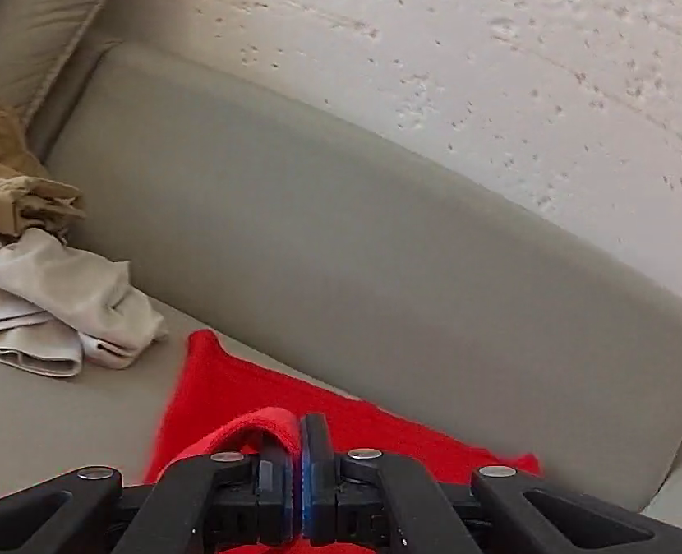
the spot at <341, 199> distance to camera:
0.685 m.
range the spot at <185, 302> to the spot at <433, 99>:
0.400 m.
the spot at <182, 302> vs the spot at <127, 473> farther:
The spot at <182, 302>.
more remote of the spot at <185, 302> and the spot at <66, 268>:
The spot at <185, 302>.
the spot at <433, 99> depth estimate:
0.758 m.
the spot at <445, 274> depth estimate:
0.670 m.
